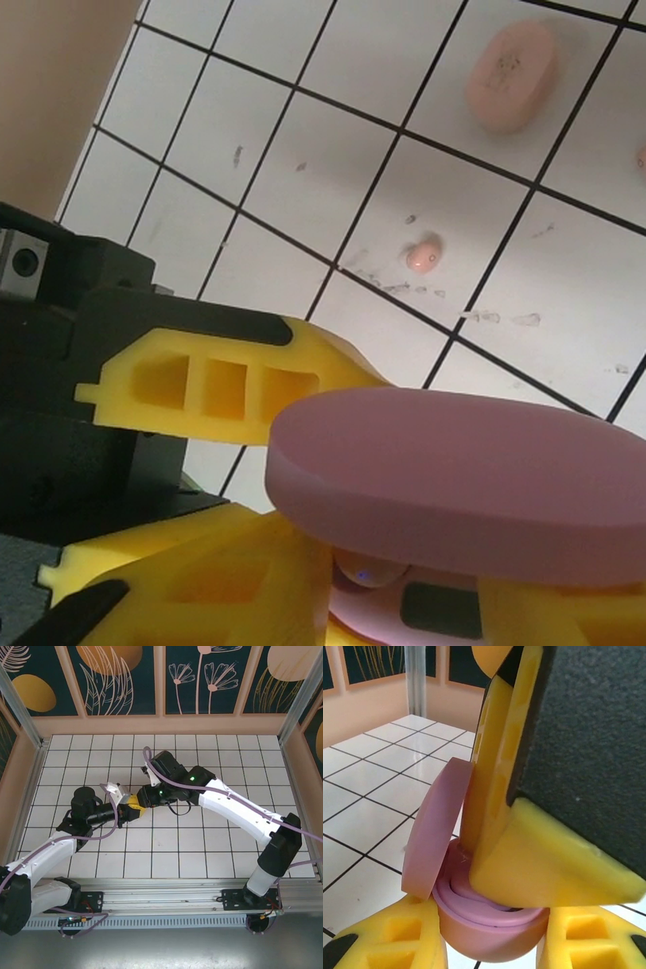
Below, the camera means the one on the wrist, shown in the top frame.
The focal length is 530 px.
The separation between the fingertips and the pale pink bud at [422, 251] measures 24.7 centimeters.
